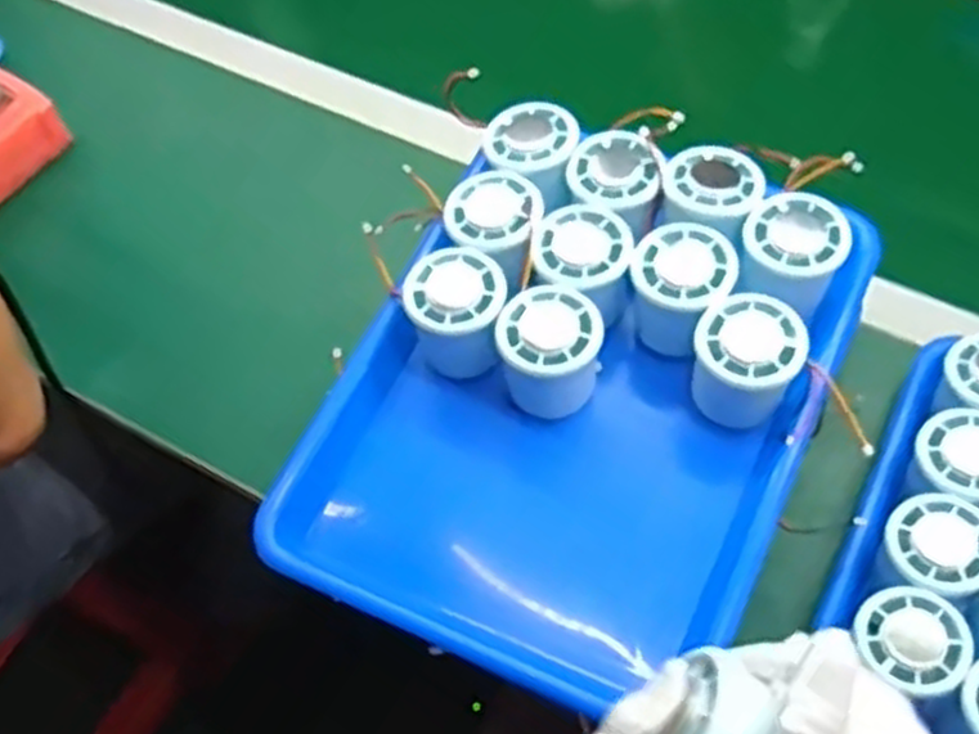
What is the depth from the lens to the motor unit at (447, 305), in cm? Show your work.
Edge pixels: (453, 246), (453, 380)
True size across the line of sight: about 7.9 cm
Apparent size = 380 - 246 = 134 px
Focal length: about 980 px
Depth = focal length * true size / apparent size = 980 * 7.9 / 134 = 57.8 cm
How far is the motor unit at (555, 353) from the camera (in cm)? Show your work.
Edge pixels: (549, 285), (549, 421)
True size across the line of sight: about 7.8 cm
Apparent size = 421 - 285 = 136 px
Depth = focal length * true size / apparent size = 980 * 7.8 / 136 = 56.2 cm
